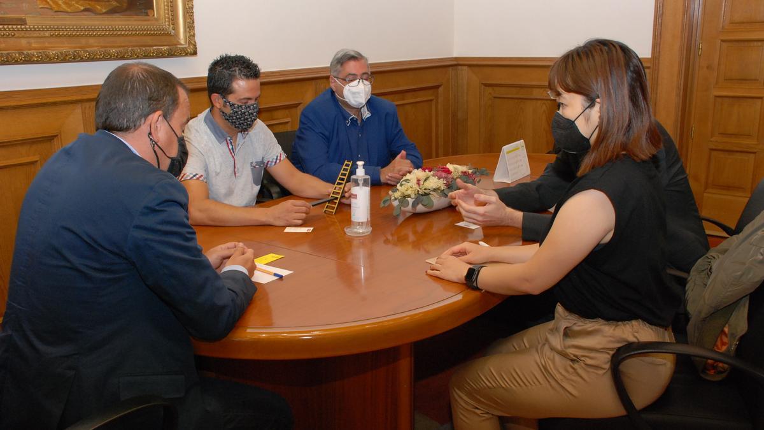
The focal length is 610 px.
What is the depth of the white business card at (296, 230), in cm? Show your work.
Edges: (284, 230), (313, 230)
Physical span ≈ 10.4 cm
Span in pixels = 313 − 284 = 29 px
Depth = focal length × physical span ÷ span in pixels = 610 × 10.4 ÷ 29 = 218.8 cm
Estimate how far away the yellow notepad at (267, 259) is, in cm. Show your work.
Edges: (256, 262), (280, 254)
Physical span ≈ 7.9 cm
Span in pixels = √((280 − 256)² + (262 − 254)²) = 25 px
Depth = focal length × physical span ÷ span in pixels = 610 × 7.9 ÷ 25 = 192.8 cm
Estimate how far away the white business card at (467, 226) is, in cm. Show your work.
Edges: (456, 223), (480, 227)
Physical span ≈ 8.8 cm
Span in pixels = √((480 − 456)² + (227 − 223)²) = 24 px
Depth = focal length × physical span ÷ span in pixels = 610 × 8.8 ÷ 24 = 223.7 cm
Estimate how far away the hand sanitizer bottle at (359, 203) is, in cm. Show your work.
Edges: (358, 161), (358, 236)
Physical span ≈ 25.9 cm
Span in pixels = 236 − 161 = 75 px
Depth = focal length × physical span ÷ span in pixels = 610 × 25.9 ÷ 75 = 210.7 cm
